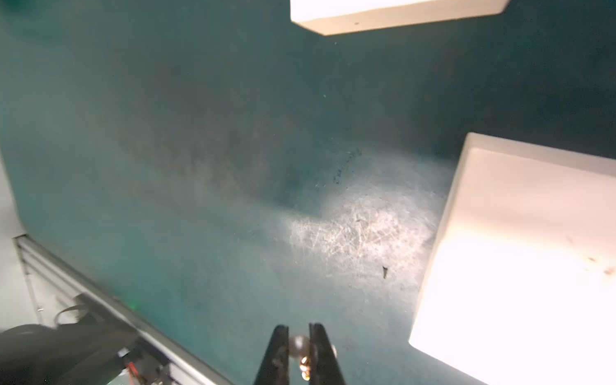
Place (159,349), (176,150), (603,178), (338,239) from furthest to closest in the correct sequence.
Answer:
(159,349), (176,150), (338,239), (603,178)

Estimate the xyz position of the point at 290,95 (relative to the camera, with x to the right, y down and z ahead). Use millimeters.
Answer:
(-11, -56, 170)

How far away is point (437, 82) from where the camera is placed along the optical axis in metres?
0.14

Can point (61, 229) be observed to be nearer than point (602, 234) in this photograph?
No

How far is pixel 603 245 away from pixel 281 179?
14.9 cm

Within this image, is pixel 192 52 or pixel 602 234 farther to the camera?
pixel 192 52

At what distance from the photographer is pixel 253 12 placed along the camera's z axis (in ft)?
0.54

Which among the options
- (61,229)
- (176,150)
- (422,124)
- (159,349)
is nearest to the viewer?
(422,124)

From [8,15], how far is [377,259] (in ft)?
1.53

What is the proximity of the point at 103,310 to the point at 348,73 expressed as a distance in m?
0.43

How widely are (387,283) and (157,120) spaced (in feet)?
0.71

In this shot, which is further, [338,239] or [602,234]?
[338,239]

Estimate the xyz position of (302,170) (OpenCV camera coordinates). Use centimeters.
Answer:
(-0.4, -1.4, 18.1)

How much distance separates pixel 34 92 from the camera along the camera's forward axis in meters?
0.31

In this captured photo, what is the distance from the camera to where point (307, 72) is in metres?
0.16

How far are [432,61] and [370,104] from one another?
3.3cm

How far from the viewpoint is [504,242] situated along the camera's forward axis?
110mm

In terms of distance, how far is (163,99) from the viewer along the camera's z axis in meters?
0.22

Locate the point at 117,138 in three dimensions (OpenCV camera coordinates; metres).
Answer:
(-0.190, -0.050, 0.261)

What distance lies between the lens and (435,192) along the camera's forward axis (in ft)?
0.49

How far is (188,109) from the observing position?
21.0 centimetres

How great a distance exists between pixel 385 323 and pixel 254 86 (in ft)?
0.55

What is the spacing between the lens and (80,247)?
0.37 meters
